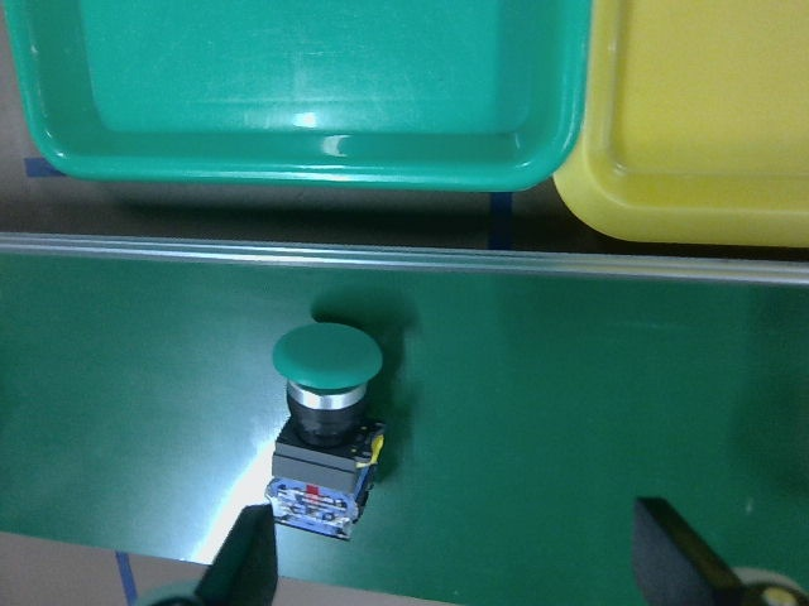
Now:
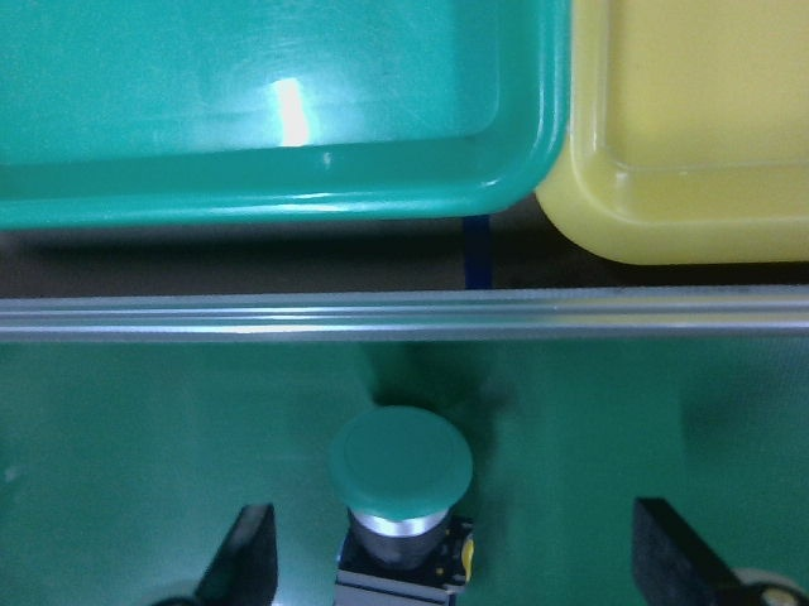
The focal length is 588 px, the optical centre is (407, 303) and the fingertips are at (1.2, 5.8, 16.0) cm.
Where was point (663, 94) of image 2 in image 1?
[657, 113]
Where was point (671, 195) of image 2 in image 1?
[661, 190]
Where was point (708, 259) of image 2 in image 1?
[690, 239]
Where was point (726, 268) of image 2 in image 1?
[706, 248]
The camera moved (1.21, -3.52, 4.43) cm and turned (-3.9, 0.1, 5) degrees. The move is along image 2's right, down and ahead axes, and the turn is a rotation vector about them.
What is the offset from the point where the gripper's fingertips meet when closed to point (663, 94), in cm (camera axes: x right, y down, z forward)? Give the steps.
In image 1: (657, 113)
Lens distortion: small
Corrected for the turn = (657, 113) rotated by (3.9, -0.1, -5) degrees = (643, 46)
Disparity in y = 46 - 94 = -48 px
Pixels from centre = 46 - 303 = -257 px
Depth = (focal length * move down - pixels from centre * move ahead) / disparity = (588 * (-3.52) - (-257) * 4.43) / (-48) = (-2069.76 - (-1138.51)) / (-48) = -931.25 / (-48) = 19.4 cm
Right of the camera = (x - centre x) * depth / focal length = (663 - 407) * 19.4 / 588 = 8.4 cm
Down from the camera = (y - centre y) * depth / focal length = (94 - 303) * 19.4 / 588 = -6.9 cm
Offset = (right, down, depth) - fingertips = (8.4, -6.9, 19.4) - (1.2, 5.8, 16.0) = (7.2, -12.7, 3.4) cm
If I closed now, would that point be between the fingertips? no
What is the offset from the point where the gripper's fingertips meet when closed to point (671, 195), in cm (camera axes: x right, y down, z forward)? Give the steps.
In image 1: (661, 190)
Lens distortion: small
Corrected for the turn = (661, 190) rotated by (3.9, -0.1, -5) degrees = (651, 126)
Disparity in y = 126 - 195 = -69 px
Pixels from centre = 126 - 303 = -177 px
Depth = (focal length * move down - pixels from centre * move ahead) / disparity = (588 * (-3.52) - (-177) * 4.43) / (-69) = (-2069.76 - (-784.11)) / (-69) = -1285.65 / (-69) = 18.6 cm
Right of the camera = (x - centre x) * depth / focal length = (671 - 407) * 18.6 / 588 = 8.4 cm
Down from the camera = (y - centre y) * depth / focal length = (195 - 303) * 18.6 / 588 = -3.4 cm
Offset = (right, down, depth) - fingertips = (8.4, -3.4, 18.6) - (1.2, 5.8, 16.0) = (7.2, -9.2, 2.6) cm
If I closed now, would that point be between the fingertips? no
